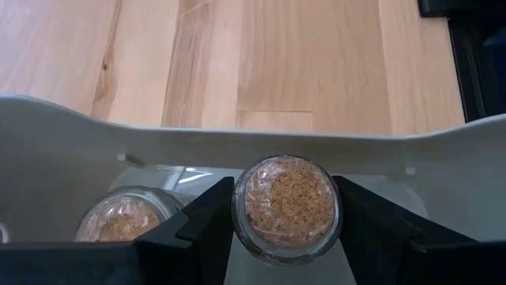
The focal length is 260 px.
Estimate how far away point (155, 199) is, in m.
0.092
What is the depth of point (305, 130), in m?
0.158
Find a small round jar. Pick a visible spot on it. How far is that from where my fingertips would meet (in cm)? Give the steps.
Where the fingertips would meet: pixel (278, 190), depth: about 11.0 cm
Small round jar: pixel (287, 213), depth: about 8.2 cm
Ahead = object depth - fingertip depth = 8.2 - 11.0 = -2.8 cm
Right of the fingertips: about 0.0 cm
Down from the fingertips: about 0.3 cm
Straight-line distance = sqrt(ahead^2 + right^2 + down^2) = sqrt((-2.8)^2 + 0.0^2 + 0.3^2) = 2.8 cm
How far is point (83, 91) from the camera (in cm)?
16.8
